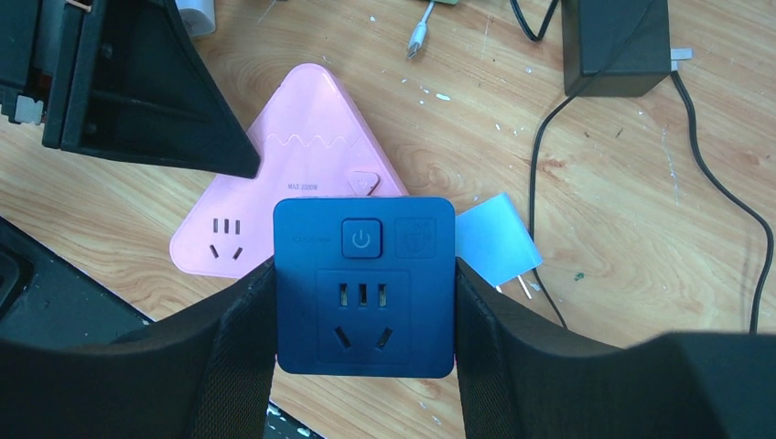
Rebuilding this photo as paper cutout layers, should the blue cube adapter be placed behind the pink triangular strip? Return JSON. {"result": "no"}
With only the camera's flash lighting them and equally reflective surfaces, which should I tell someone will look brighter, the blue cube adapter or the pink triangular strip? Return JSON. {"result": "the blue cube adapter"}
